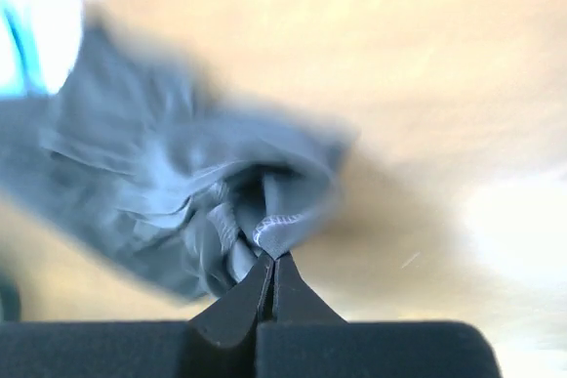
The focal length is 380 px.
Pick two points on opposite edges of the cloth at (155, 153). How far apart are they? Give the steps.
Physical size: about 24.7 cm
Endpoints: (108, 257), (192, 73)
Apparent size = sqrt((192 - 108)^2 + (257 - 73)^2) = 202 px
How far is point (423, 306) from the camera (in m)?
0.344
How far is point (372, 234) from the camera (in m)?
0.367
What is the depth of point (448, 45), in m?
0.358
